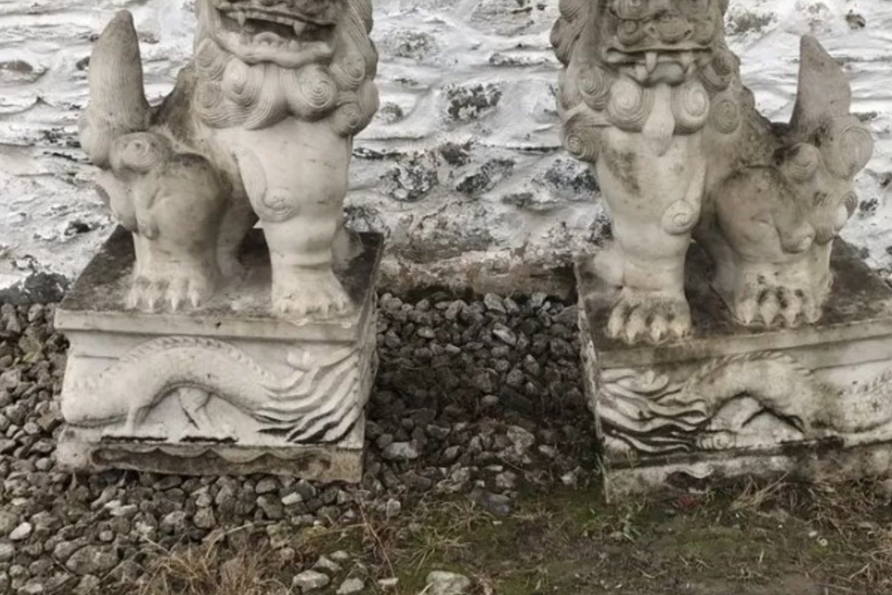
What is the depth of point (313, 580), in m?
2.057
